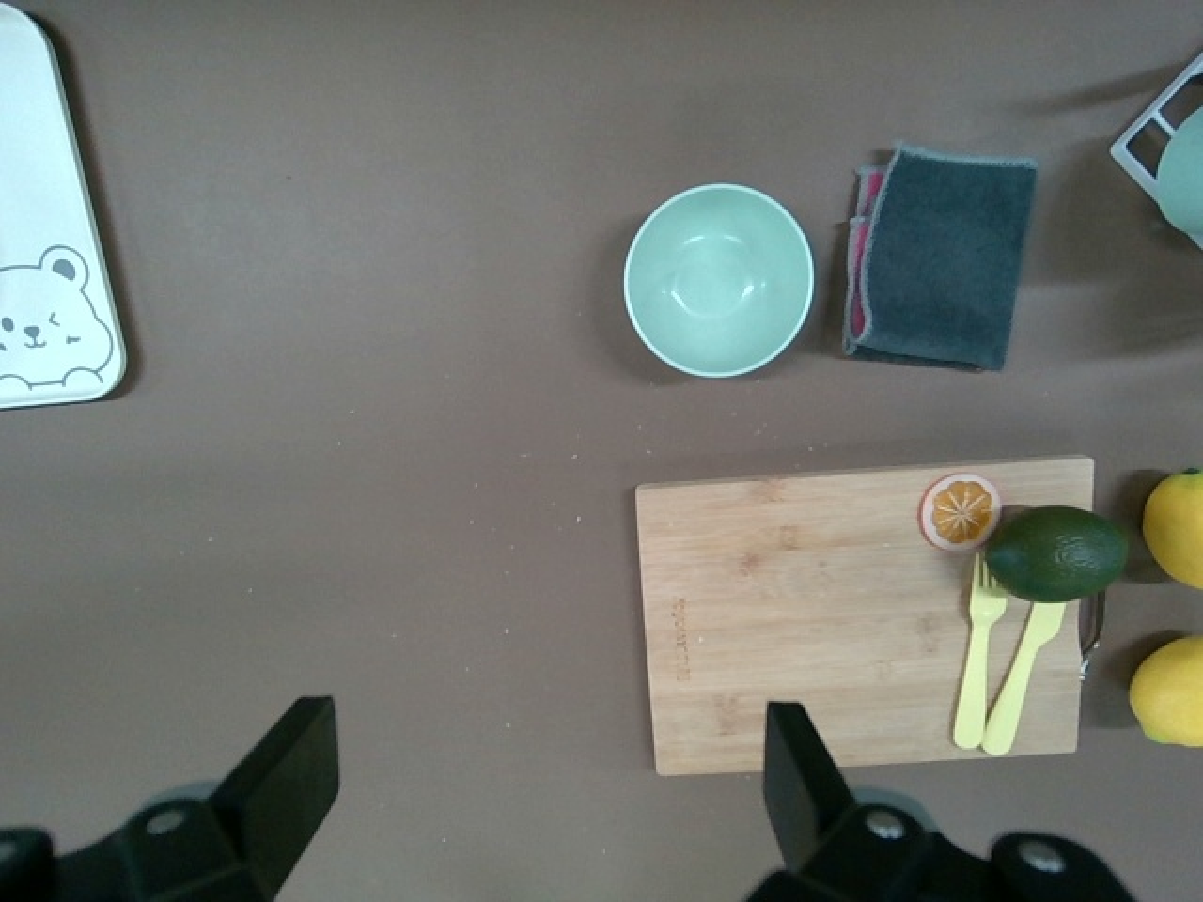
Panning which way, right or left, would be a mistake if you want the cutting board near (x=803, y=590) centred in the shot?

left

If the camera had to face the cutting board near (x=803, y=590) squarely, which way would it rotate, right or left?

right

